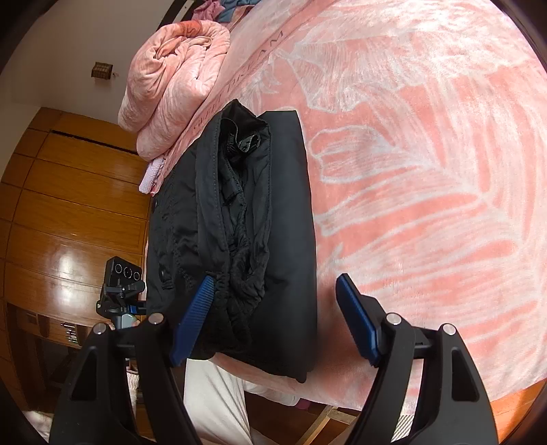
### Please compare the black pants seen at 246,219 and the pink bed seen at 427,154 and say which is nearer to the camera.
The pink bed sits closer.

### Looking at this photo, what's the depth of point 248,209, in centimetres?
Looks like 14.5 centimetres.

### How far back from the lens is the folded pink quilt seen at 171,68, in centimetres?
It's about 56.4 centimetres away.

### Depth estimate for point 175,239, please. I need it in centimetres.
Close to 16.5 centimetres.

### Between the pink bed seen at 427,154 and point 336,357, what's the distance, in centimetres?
The distance is about 14.2 centimetres.

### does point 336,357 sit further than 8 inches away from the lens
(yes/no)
no

